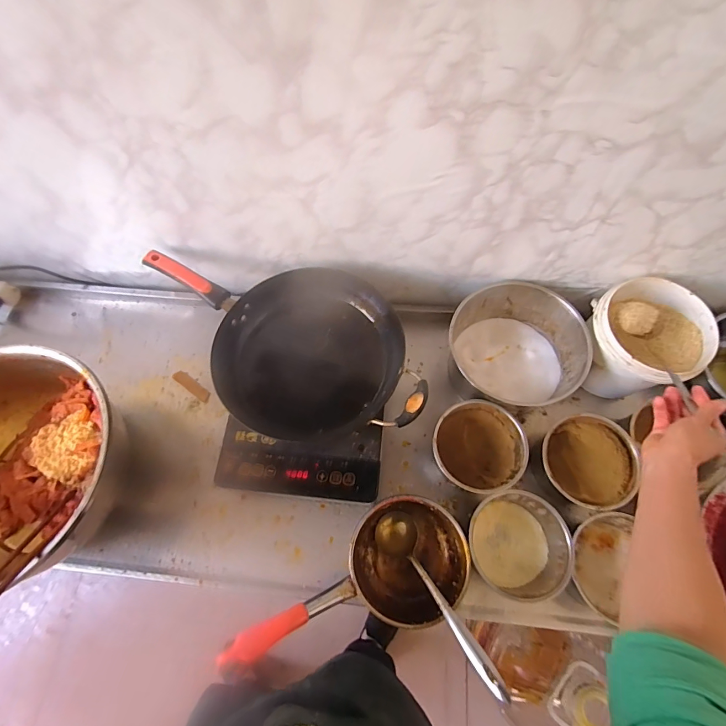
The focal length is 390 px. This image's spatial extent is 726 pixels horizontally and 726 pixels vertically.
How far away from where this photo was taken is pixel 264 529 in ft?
2.246

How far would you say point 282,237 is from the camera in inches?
26.71

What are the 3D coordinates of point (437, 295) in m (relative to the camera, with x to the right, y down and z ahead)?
(0.150, -0.135, 0.786)

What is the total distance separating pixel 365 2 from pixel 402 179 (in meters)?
0.204

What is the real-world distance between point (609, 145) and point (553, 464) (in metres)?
0.466

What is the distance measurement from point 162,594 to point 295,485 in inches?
33.95

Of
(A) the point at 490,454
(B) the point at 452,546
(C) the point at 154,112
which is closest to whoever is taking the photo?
(C) the point at 154,112

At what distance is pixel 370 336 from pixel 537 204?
0.325 meters

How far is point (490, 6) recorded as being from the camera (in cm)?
34.6

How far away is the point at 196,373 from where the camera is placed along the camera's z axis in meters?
0.821

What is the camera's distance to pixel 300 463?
0.658 meters

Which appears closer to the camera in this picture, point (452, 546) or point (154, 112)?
point (154, 112)

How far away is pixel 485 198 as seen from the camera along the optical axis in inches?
21.71

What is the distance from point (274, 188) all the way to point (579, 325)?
54.3 centimetres

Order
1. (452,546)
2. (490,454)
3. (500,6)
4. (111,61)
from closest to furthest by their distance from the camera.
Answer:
(500,6) → (111,61) → (452,546) → (490,454)

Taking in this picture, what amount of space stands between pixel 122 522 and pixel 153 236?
526 millimetres

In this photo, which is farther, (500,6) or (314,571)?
(314,571)

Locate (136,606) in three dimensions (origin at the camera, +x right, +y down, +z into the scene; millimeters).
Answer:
(-678, 729, 1171)

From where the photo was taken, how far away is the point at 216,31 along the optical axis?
0.386 metres

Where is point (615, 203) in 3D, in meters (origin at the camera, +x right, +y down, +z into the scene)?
(0.349, -0.220, 0.540)

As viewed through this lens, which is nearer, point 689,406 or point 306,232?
point 689,406

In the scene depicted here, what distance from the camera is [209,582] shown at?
0.667m

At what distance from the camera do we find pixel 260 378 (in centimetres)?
70.5
